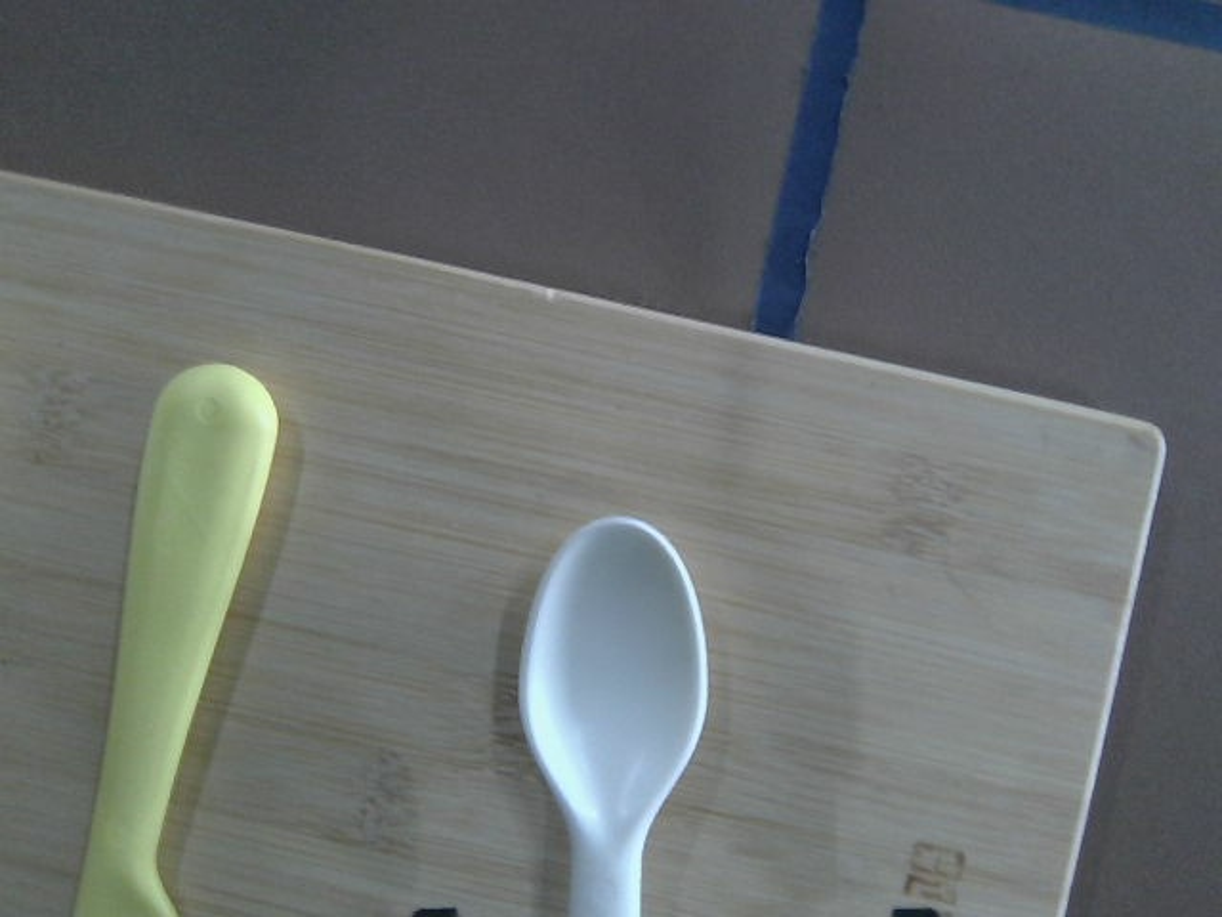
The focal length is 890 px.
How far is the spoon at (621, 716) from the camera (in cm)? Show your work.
Actual size: about 3.3 cm
Opposite edges: (522, 716), (705, 716)
Size in the image = 705 - 522 = 183 px
Distance = focal length * actual size / size in the image = 890 * 3.3 / 183 = 16.0 cm
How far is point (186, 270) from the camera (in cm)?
17.2
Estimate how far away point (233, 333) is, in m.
0.172
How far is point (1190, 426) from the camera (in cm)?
17.6
